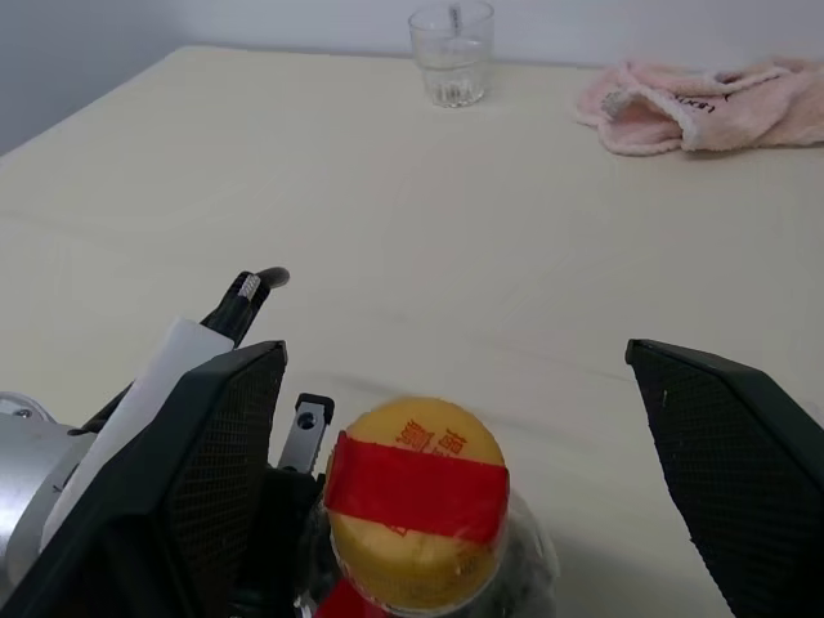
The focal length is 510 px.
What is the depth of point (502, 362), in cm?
29.8
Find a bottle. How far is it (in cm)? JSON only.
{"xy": [370, 567], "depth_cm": 8.6}
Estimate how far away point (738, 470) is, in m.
0.07
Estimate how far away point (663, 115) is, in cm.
41.3
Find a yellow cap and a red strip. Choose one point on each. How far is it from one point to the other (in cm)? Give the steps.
Yellow cap: pixel (410, 569), depth ≈ 8.3 cm
Red strip: pixel (435, 495), depth ≈ 8.9 cm
Difference in the image plane ≈ 1.1 cm
Depth difference = 8.9 - 8.3 = 0.6 cm
Straight-line distance = sqrt(difference in the image plane^2 + depth difference^2) = sqrt(1.1^2 + 0.6^2) = 1.3 cm
